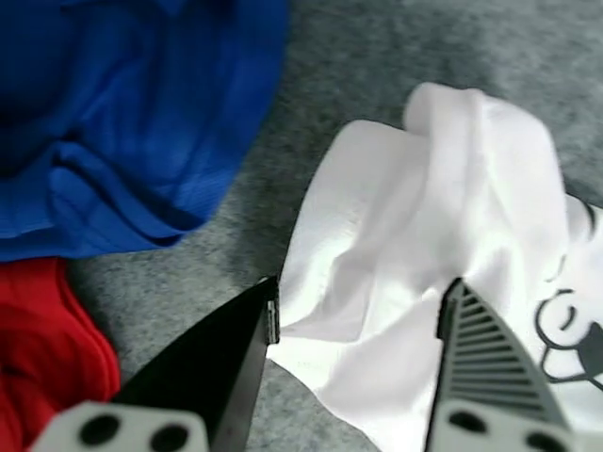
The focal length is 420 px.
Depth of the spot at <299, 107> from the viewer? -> ~14.8 cm
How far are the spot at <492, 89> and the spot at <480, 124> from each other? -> ~3.8 cm
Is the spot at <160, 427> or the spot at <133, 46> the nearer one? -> the spot at <160, 427>
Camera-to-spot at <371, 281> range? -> ~13.5 cm
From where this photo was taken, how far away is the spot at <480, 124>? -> ~11.7 cm
